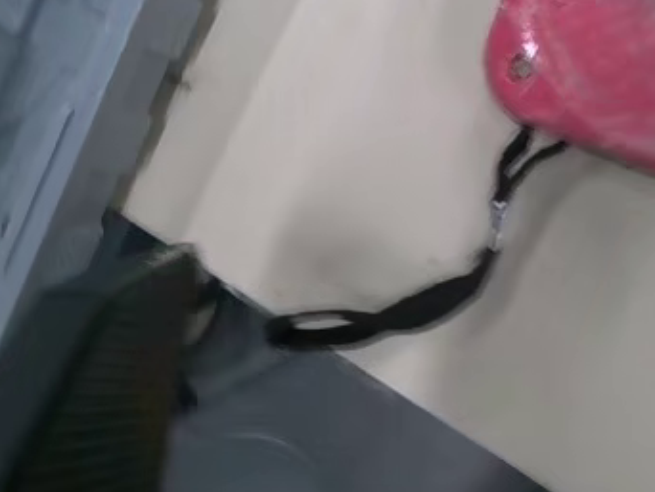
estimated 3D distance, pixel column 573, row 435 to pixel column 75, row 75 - 118 millimeters
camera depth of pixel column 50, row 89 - 158 millimeters
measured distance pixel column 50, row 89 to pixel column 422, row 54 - 78 millimeters
